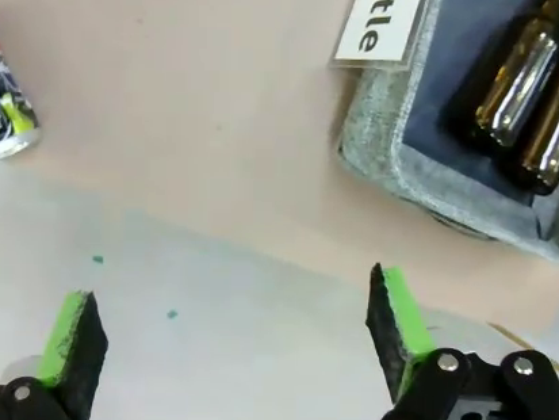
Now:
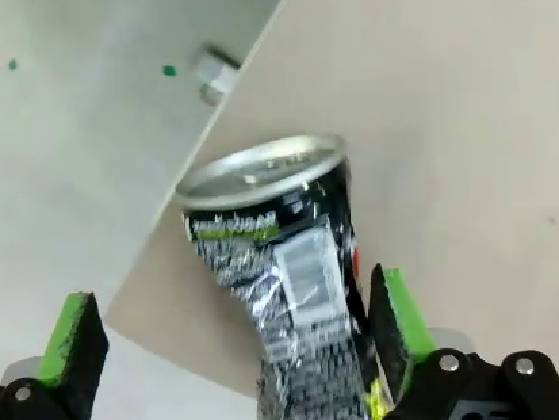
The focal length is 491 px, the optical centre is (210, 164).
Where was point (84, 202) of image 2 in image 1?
[34, 220]
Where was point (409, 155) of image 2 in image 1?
[35, 7]
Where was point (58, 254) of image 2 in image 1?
[21, 270]
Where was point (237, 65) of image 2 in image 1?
hidden
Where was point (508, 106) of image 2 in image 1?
out of view
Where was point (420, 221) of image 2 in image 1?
[49, 37]
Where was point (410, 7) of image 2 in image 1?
out of view
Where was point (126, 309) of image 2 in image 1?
out of view
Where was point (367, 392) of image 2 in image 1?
out of view
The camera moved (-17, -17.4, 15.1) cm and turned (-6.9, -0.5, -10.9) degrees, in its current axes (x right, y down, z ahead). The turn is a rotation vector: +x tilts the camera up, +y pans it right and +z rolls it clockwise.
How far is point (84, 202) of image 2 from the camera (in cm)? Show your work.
In image 1: (34, 220)
Lens distortion: too large to triangulate
Estimated depth ≈ 106.8 cm
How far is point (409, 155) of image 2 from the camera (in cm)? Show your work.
In image 1: (35, 7)
Lens distortion: too large to triangulate
Estimated depth ≈ 16.7 cm
